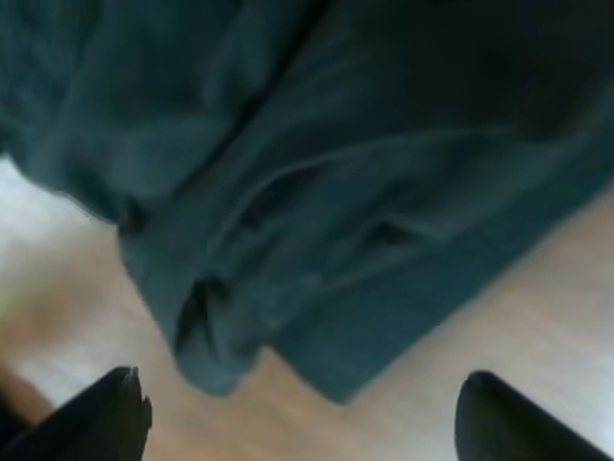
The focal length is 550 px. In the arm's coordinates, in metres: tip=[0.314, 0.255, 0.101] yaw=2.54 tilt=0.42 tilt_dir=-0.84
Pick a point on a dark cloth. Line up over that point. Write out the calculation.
Dark cloth: pixel (326, 81)
Spot straight below the gripper: (416, 223)
Gap right in the image ~ -0.029 m
Gap up in the image ~ 0.043 m
Image right, in the arm's axes = (cos(yaw), sin(yaw)) = (cos(2.54), sin(2.54)) = (-0.824, 0.566)
Image up, in the arm's axes = (-sin(yaw), cos(yaw)) = (-0.566, -0.824)
Move = gap right * image right + gap up * image up = -0.029 * (-0.824, 0.566) + 0.043 * (-0.566, -0.824) = (0.000, -0.052) m
New position = tip + move = (0.314, 0.255) + (0.000, -0.052) = (0.314, 0.203) m
Length of the move = sqrt(0.000**2 + (-0.052)**2) = 0.052 m
Already lined up (within 0.02 m)? 0.052 >= 0.02, so no
